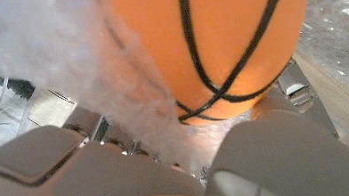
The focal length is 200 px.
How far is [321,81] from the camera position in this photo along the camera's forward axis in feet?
0.866

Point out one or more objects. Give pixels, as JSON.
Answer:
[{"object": "orange ball", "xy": [207, 18]}]

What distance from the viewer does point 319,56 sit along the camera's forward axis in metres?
0.193

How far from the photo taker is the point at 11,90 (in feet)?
1.786

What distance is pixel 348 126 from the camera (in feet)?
1.216

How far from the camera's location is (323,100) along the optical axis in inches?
12.97

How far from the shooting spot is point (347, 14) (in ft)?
0.444
